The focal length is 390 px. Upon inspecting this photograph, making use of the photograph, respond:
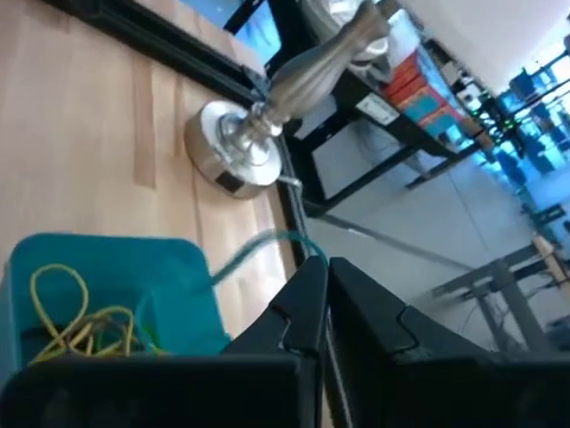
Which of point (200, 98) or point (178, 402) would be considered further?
point (200, 98)

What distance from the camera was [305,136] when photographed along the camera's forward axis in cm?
206.7

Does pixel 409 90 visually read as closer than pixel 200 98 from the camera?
No

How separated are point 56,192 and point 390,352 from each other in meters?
0.325

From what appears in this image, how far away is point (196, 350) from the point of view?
28.3cm

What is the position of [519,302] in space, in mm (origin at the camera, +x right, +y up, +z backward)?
(1583, -597, -2542)

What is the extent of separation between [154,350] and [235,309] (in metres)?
0.111

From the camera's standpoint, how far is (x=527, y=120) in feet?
13.845

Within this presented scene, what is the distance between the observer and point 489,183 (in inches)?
198.13

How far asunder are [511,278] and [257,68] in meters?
2.635

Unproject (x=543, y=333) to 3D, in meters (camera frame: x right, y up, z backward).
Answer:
(1.661, -0.768, -2.413)

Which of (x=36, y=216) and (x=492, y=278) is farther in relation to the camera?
(x=492, y=278)

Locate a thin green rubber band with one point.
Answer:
[257, 243]

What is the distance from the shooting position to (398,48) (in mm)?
1454

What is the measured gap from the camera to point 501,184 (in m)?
5.059

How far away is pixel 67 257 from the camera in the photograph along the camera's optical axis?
0.242 metres

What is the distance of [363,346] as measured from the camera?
74 millimetres

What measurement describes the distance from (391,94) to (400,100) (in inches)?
1.58
